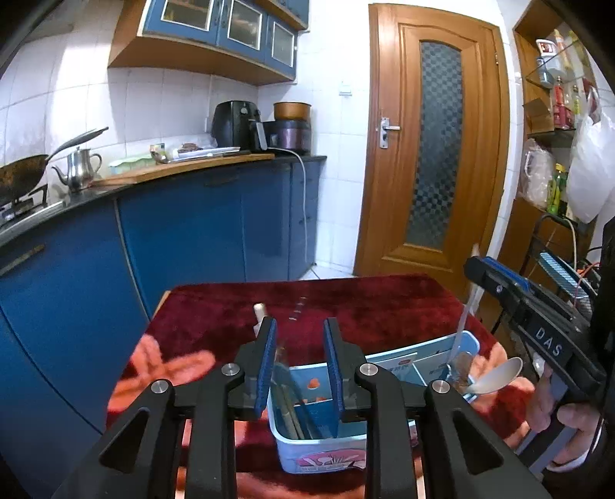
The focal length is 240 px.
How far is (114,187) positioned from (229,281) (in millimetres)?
571

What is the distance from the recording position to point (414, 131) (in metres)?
1.041

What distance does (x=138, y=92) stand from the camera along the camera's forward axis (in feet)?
2.154

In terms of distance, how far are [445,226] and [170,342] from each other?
4.681 feet

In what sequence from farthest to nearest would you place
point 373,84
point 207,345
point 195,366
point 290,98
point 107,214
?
point 290,98 > point 373,84 > point 107,214 > point 207,345 > point 195,366

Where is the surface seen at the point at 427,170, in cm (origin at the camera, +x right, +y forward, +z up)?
(69.5, 112.1, 51.2)

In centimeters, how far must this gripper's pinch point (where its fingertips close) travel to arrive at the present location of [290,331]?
21.1

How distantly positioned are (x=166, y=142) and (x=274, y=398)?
1.209m

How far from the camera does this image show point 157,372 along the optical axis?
0.237 m

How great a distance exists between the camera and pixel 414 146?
1078 mm

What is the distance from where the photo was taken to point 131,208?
0.452 m

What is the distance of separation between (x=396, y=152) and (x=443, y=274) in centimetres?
80.4

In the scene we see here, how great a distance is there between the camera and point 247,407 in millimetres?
64

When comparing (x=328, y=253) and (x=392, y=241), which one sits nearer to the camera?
(x=392, y=241)

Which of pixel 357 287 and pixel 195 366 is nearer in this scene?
pixel 195 366

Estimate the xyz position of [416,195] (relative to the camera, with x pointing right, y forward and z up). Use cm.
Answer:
(65.1, 120.3, 38.1)

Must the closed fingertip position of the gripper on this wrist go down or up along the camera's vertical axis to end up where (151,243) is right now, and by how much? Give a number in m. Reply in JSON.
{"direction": "up", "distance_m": 0.086}

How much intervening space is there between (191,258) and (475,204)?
144.3cm

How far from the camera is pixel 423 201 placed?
1.204 meters

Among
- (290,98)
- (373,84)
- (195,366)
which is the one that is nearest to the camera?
(195,366)

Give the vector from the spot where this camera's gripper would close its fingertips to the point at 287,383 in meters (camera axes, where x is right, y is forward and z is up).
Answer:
(-0.010, 0.027, -0.054)

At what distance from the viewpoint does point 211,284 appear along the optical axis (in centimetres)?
42.1

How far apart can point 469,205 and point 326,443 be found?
144.0cm

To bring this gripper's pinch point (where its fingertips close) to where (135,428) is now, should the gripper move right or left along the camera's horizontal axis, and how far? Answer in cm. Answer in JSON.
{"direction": "left", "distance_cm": 5.1}

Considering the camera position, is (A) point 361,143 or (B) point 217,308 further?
(A) point 361,143

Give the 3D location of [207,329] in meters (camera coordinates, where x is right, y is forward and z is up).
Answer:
(-0.140, 0.321, -0.098)

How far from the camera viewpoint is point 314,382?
16.8 cm
